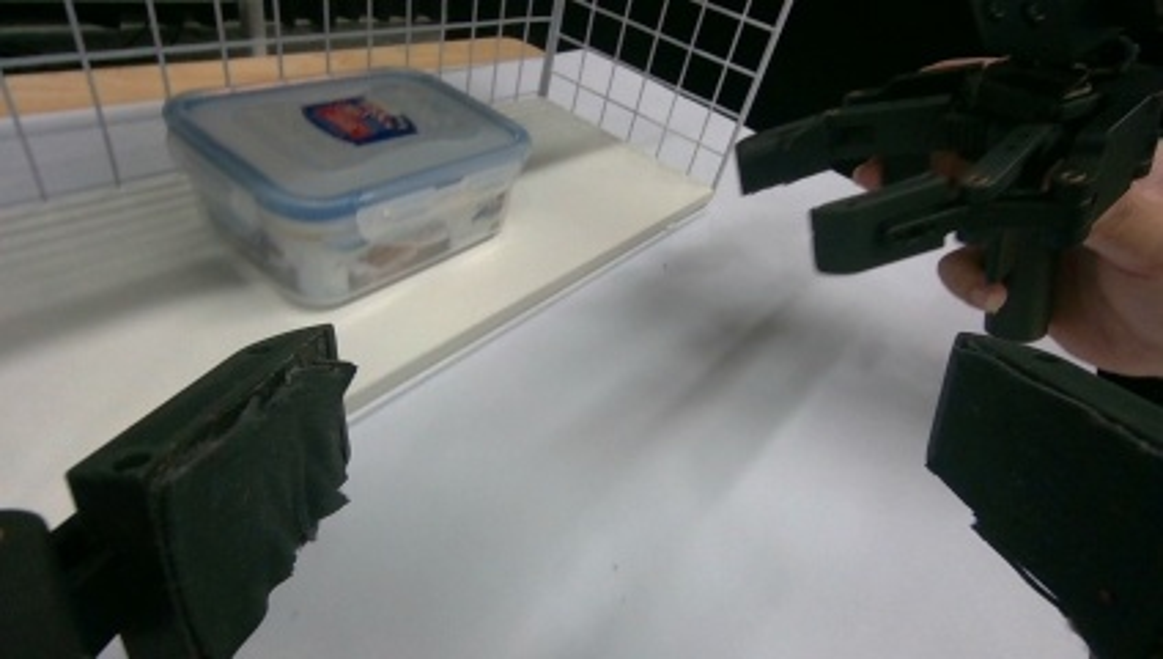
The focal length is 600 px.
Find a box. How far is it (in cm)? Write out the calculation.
Position in the image: (352, 171)
Opposite edges: (206, 206), (519, 168)
Size in the image = sqrt((519 - 206)^2 + (206 - 168)^2) = 315 px
True size ≈ 12.0 cm
Distance from the camera = focal length * true size / size in the image = 600 * 12.0 / 315 = 22.9 cm
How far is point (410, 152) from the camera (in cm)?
23.0
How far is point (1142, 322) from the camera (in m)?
0.233
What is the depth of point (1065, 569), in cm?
6.9
